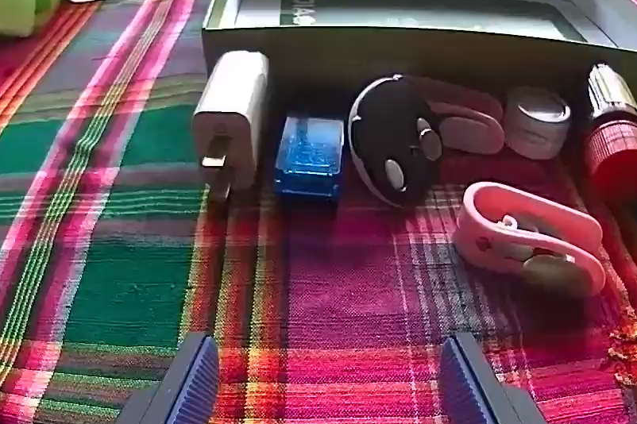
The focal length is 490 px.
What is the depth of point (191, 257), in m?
0.148
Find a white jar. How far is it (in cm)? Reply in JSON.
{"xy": [536, 120], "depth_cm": 17.2}
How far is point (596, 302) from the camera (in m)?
0.136
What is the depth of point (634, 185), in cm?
15.6
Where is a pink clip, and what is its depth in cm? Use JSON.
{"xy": [528, 240], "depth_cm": 13.2}
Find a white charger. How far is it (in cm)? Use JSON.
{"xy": [234, 124], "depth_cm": 14.8}
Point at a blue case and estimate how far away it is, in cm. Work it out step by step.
Location: (308, 153)
Edges: (276, 154), (343, 161)
Size in the image = sqrt((343 - 276)**2 + (161 - 154)**2) = 67 px
Actual size ~ 2.2 cm
Distance from the camera = focal length * actual size / size in the image = 490 * 2.2 / 67 = 16.1 cm
